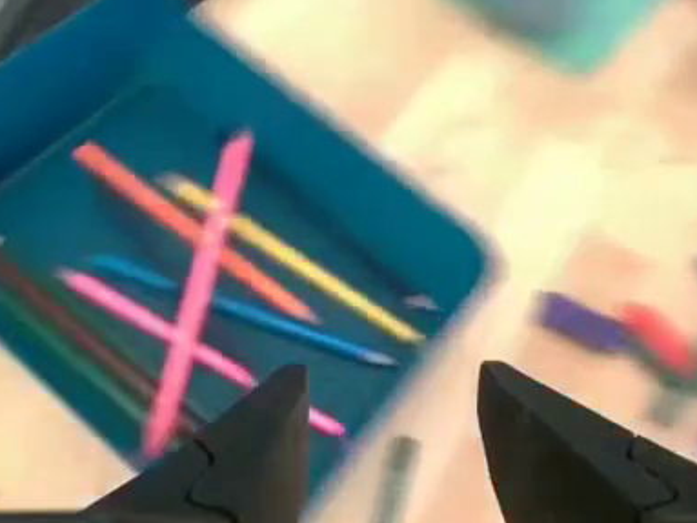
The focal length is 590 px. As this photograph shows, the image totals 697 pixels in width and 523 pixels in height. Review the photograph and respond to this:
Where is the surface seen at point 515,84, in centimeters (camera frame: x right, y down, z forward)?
(12.0, -12.6, 42.9)

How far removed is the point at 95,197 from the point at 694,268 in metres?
0.378

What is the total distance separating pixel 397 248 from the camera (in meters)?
0.335

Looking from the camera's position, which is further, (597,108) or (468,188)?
(597,108)

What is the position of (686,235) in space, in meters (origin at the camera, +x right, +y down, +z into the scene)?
(0.228, -0.017, 0.397)

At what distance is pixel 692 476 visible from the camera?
0.063 metres

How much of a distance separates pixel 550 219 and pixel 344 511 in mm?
223

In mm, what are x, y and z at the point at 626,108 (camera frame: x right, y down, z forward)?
(204, -112, 437)

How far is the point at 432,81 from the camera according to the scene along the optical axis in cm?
41.7

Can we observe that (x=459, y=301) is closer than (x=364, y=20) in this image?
Yes

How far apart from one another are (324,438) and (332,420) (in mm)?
10

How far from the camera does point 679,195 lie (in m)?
0.411

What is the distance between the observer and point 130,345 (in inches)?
11.99

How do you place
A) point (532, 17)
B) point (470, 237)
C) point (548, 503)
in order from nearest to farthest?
point (548, 503)
point (470, 237)
point (532, 17)

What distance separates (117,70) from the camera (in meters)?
0.354

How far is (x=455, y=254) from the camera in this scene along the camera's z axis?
0.308m

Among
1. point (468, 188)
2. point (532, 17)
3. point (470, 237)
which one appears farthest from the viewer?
point (532, 17)

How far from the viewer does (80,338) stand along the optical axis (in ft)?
0.991

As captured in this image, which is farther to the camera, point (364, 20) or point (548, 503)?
point (364, 20)

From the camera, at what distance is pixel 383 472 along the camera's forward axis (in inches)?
11.87

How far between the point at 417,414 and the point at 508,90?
243 mm

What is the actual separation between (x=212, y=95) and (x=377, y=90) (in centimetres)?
11.5
